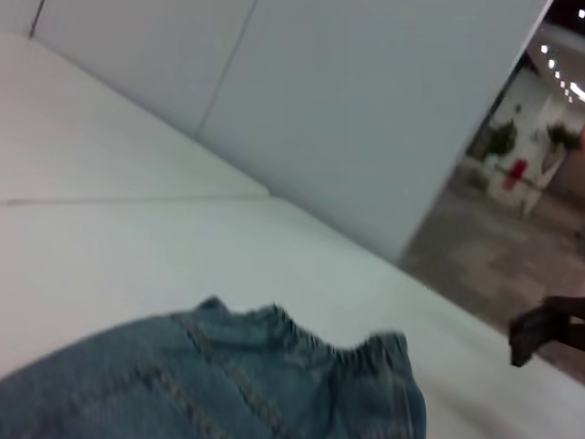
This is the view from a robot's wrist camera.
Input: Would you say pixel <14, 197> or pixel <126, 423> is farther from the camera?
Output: pixel <14, 197>
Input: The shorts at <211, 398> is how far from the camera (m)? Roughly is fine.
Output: 0.37 metres
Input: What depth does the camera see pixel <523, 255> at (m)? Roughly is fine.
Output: 5.22 metres
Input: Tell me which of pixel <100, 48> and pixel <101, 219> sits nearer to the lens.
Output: pixel <101, 219>
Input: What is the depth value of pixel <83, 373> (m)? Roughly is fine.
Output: 0.34 metres
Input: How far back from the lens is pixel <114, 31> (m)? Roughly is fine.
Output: 1.10 metres
